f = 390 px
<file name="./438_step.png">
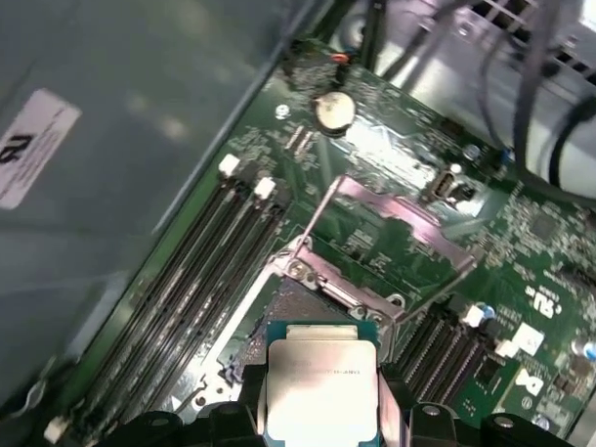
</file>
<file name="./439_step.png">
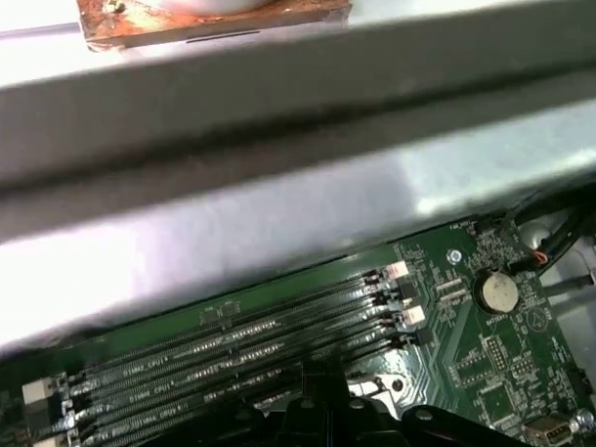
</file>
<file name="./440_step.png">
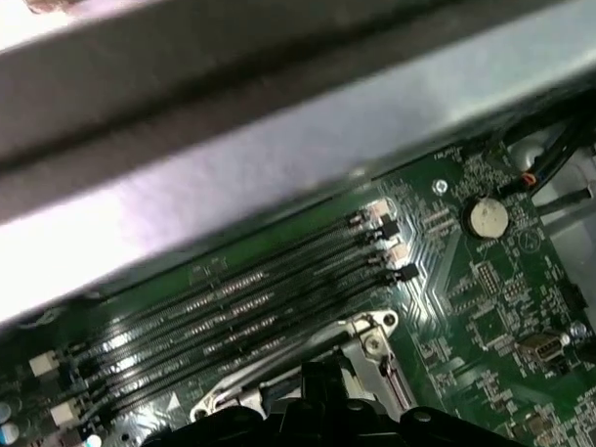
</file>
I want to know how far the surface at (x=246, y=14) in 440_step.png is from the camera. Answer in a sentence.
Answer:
I'd estimate 3.1cm.
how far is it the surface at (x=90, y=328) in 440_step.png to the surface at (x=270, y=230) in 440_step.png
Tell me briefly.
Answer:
Approximately 8.8cm.
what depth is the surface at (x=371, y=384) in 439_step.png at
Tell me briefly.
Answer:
Roughly 17.2cm from the viewpoint.
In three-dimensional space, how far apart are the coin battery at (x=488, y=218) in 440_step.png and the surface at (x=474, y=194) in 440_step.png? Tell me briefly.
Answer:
About 1.4cm.
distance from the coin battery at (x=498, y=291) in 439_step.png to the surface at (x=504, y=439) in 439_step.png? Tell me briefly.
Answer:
Around 11.1cm, point to point.
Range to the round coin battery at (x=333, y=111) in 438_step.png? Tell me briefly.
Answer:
Maybe 19.7cm.
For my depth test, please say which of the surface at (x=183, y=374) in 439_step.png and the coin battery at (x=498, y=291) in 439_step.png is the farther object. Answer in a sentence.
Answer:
It's the coin battery at (x=498, y=291) in 439_step.png.
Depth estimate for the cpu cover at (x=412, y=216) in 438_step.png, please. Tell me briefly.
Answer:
Roughly 19.7cm.
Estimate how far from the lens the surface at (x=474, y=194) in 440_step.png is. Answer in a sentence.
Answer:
It's roughly 19.3cm from the lens.
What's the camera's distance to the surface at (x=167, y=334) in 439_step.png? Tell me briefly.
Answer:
Approximately 16.3cm.
